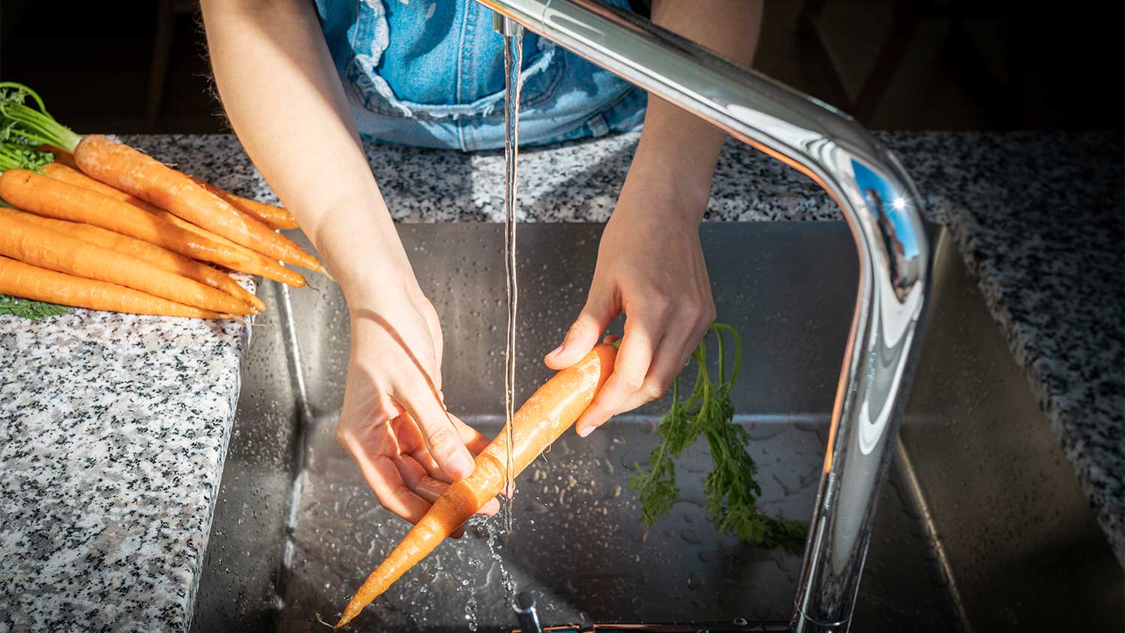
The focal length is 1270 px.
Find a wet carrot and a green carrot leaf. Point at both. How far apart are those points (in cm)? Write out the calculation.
Wet carrot: at (490, 468), depth ≈ 68.6 cm
Green carrot leaf: at (724, 450), depth ≈ 70.7 cm
Difference in the image plane ≈ 12.9 cm
Depth difference = 70.7 - 68.6 = 2.1 cm
Distance = √(difference in the image plane² + depth difference²) = √(12.9² + 2.1²) = 13.1 cm
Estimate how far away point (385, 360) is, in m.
0.649
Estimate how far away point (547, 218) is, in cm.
78.5
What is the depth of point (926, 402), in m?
0.803
